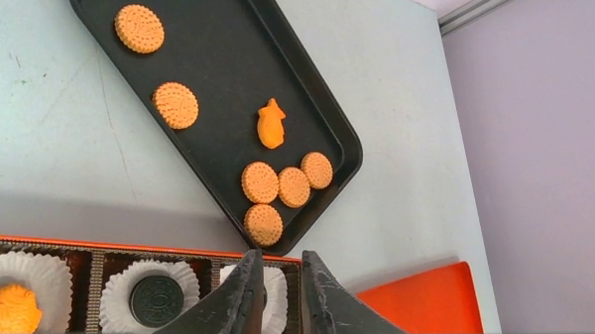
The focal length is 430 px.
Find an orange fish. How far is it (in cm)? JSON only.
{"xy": [270, 126], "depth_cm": 50.2}
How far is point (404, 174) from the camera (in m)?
0.676
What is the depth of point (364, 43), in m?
0.673
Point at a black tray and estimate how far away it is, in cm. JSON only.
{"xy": [232, 53], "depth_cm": 50.2}
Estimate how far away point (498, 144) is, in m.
0.830
